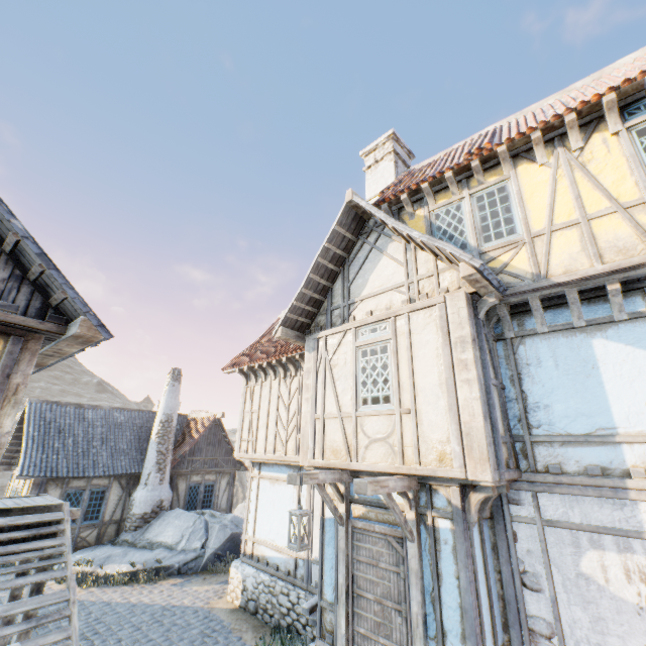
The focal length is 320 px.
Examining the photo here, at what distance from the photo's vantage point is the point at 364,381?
259 inches

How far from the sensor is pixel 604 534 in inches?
178

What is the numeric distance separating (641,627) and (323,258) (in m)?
7.76

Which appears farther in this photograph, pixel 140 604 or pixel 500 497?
pixel 140 604

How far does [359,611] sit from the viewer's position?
5.50 m

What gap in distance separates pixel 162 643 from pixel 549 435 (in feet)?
31.7

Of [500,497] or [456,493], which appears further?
[500,497]

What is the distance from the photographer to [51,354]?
19.3ft

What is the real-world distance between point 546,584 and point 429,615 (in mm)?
1767

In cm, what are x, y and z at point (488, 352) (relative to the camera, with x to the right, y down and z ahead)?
(288, 52, 564)

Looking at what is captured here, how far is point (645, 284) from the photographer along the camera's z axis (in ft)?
16.4

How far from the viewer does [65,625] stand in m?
8.22

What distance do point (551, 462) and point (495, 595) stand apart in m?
2.21

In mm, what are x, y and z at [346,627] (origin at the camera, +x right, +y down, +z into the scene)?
(406, 5208, 5527)

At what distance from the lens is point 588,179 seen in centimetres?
541

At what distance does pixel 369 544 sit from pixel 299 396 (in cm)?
445

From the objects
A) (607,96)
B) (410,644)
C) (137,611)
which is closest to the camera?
(410,644)

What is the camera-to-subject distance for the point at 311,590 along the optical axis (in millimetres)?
8055

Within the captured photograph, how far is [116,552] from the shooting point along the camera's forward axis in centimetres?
1233

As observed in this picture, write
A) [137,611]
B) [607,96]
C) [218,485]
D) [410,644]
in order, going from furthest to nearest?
[218,485] → [137,611] → [607,96] → [410,644]

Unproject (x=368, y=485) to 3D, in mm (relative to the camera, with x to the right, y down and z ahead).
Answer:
(641, 2261, 4508)

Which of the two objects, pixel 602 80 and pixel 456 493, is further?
pixel 602 80

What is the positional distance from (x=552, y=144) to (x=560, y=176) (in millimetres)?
741
